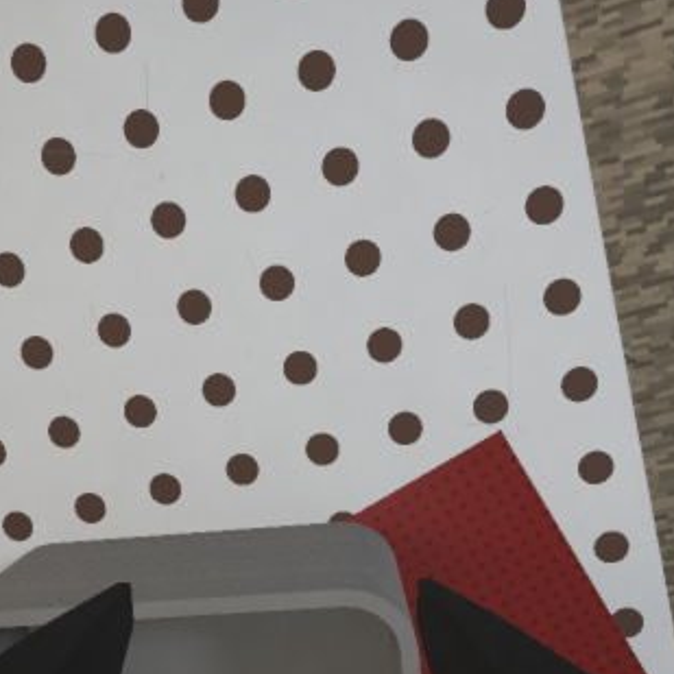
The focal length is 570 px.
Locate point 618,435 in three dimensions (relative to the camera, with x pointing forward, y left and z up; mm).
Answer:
(300, -143, -53)

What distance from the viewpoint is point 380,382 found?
29.8 centimetres

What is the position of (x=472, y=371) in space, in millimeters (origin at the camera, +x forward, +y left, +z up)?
(299, -68, -21)

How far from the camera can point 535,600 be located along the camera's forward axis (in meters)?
0.301

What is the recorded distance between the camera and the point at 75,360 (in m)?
0.296

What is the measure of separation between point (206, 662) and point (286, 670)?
47mm

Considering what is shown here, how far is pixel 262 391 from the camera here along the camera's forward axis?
0.977 feet

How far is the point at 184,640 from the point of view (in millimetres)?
297

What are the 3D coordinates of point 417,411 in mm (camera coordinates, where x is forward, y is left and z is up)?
(299, -41, -41)

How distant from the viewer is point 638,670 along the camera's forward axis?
0.302 metres

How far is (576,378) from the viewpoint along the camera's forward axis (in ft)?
0.982

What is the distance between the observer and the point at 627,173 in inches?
40.30

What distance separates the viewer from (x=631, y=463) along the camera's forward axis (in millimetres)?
300
